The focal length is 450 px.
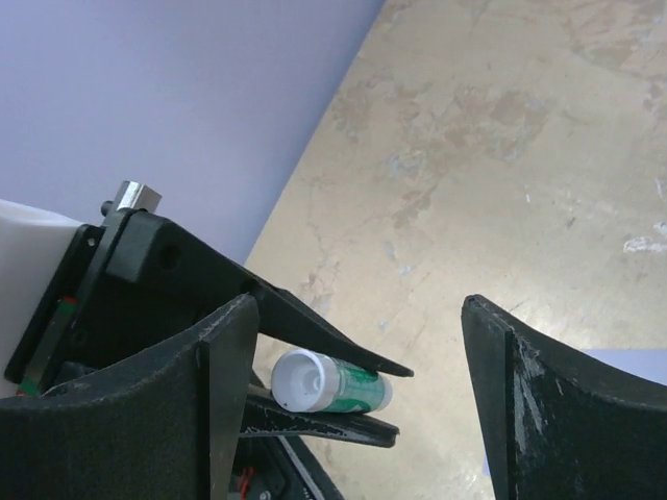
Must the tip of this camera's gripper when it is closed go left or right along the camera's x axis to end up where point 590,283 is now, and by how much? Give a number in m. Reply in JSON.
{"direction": "right", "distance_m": 0.214}

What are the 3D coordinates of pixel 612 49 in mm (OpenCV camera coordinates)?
(276, -199, 429)

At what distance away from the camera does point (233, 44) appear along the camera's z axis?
27.34 inches

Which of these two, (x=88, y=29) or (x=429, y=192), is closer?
(x=429, y=192)

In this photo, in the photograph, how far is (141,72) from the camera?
2.127ft

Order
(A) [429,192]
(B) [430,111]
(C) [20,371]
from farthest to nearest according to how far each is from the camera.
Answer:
(B) [430,111] > (A) [429,192] > (C) [20,371]

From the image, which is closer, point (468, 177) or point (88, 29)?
point (468, 177)

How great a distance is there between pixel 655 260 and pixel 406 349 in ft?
0.832

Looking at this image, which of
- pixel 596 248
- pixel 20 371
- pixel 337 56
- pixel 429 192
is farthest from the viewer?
pixel 337 56

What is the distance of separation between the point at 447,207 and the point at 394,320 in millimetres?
144

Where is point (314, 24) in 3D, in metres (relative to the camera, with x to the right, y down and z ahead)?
(-0.030, -0.369, 0.745)

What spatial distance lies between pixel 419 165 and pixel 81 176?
0.473 meters

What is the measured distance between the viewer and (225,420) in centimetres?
11.3

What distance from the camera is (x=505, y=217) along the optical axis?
45.7cm

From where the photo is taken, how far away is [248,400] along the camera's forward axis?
0.526 ft

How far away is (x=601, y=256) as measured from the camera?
0.376 m

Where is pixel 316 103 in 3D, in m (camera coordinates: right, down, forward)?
(-0.029, -0.257, 0.801)

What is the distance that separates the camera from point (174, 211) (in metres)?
0.748

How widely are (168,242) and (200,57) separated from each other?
24.62 inches

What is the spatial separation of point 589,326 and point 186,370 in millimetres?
369

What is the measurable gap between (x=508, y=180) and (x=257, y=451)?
1.527 ft

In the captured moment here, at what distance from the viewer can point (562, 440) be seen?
72 millimetres

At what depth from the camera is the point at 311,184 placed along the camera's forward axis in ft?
2.393

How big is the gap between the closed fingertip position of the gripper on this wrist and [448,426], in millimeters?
333

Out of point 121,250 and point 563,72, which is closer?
point 121,250

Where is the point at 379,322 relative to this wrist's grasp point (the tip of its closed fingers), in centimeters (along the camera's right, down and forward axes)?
(4.7, 5.8, 38.7)

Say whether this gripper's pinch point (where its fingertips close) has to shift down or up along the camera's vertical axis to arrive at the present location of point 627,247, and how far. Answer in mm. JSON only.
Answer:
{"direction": "up", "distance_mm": 30}
